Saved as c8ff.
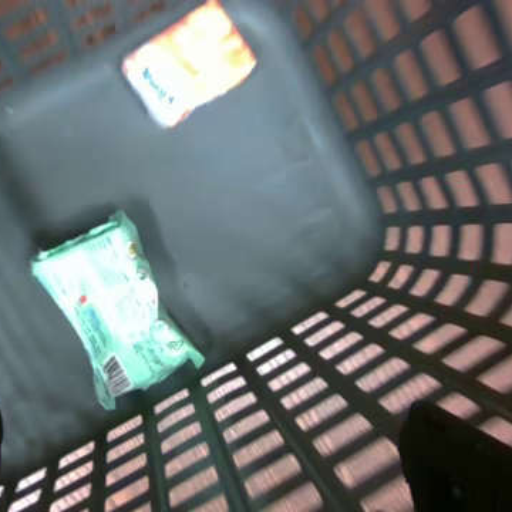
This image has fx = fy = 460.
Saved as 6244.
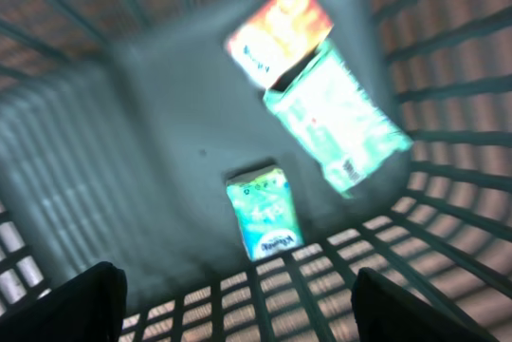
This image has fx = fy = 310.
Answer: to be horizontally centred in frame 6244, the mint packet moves left.
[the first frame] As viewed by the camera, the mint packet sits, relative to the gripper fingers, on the left.
